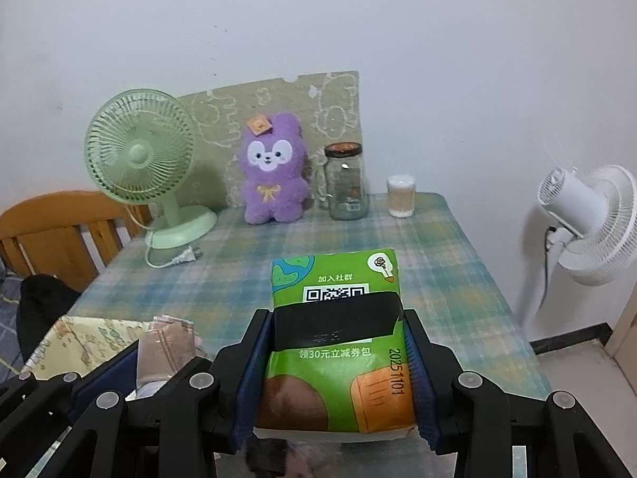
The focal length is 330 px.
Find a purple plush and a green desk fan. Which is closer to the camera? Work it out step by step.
Purple plush: at (271, 157), depth ≈ 62.0 cm
Green desk fan: at (140, 138), depth ≈ 47.3 cm
Comparison: 47.3 < 62.0
Closer: green desk fan
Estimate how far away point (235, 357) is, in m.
0.09
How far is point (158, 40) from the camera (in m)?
0.56
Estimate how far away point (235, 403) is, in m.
0.07
